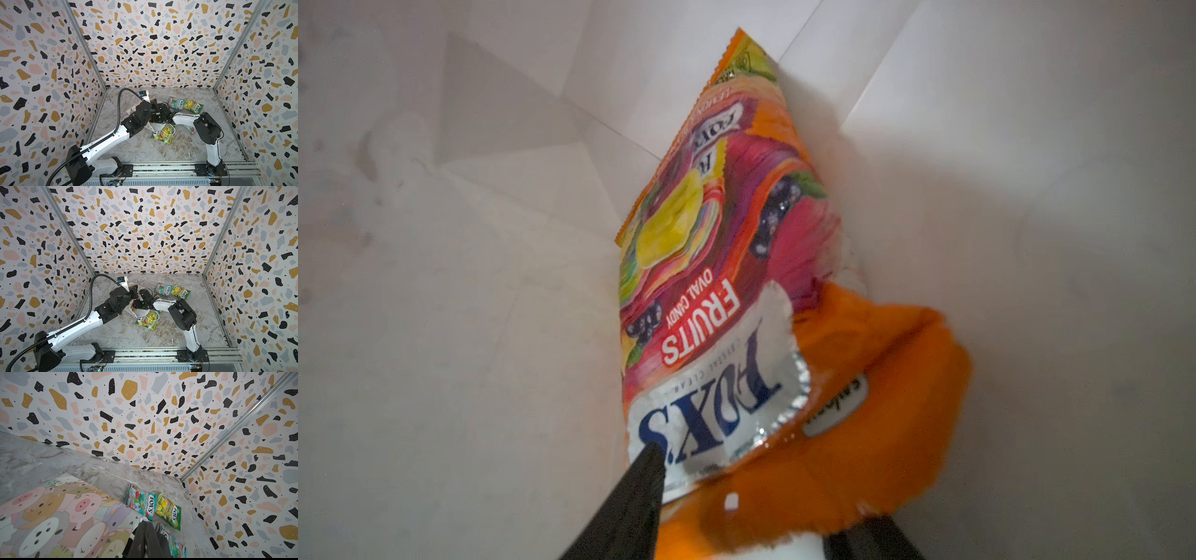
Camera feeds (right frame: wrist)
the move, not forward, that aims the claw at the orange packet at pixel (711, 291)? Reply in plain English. 0.3 inches left and 1.4 inches up in the tool frame.
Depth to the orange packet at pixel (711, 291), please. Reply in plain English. About 4.3 inches.
